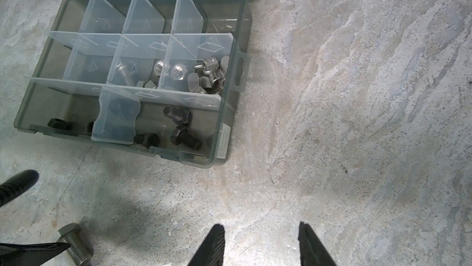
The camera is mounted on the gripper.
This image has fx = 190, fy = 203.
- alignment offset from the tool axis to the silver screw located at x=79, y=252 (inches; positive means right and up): [-8.6, -5.9]
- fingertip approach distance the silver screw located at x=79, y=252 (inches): 3.4
